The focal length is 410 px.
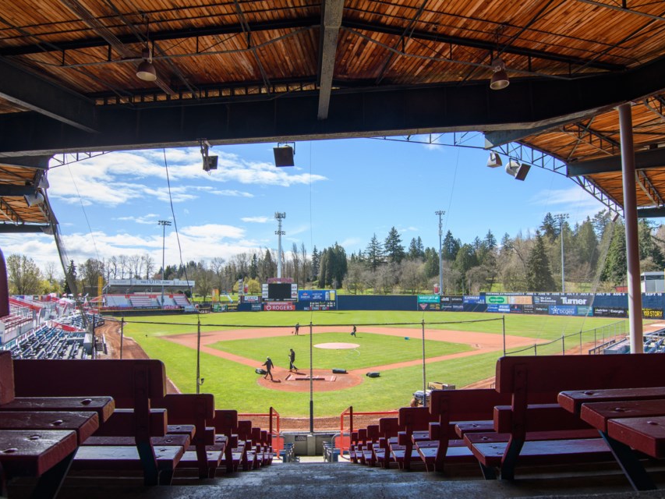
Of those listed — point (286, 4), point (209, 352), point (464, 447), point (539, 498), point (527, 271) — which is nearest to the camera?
point (539, 498)

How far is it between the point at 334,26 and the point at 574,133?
10.9 m

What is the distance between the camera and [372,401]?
51.9 feet

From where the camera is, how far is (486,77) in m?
9.78

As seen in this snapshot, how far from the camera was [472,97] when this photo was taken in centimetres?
994

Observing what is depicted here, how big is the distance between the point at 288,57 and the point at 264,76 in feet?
2.55

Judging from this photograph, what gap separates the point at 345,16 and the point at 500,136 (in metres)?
7.47

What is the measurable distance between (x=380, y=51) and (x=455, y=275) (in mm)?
68207

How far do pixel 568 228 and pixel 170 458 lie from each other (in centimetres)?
6417

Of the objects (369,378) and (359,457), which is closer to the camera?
(359,457)

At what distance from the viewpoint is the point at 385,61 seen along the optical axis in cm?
882

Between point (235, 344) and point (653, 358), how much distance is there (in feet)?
98.5

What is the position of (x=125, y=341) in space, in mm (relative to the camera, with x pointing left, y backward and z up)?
(14554, -28200, -6449)

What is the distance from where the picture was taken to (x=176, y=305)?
51836mm

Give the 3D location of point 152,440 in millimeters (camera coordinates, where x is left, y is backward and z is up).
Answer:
(1278, -2845, -1352)

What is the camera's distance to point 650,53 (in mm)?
8777

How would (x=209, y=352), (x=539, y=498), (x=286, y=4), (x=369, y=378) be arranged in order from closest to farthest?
(x=539, y=498), (x=286, y=4), (x=369, y=378), (x=209, y=352)

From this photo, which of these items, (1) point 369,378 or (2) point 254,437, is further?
(1) point 369,378

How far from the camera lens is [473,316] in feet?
153

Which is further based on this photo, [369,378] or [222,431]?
[369,378]

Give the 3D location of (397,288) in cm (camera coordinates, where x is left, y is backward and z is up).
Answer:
(-1228, -7657, -740)

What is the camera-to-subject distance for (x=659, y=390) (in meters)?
2.41

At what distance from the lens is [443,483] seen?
208 cm
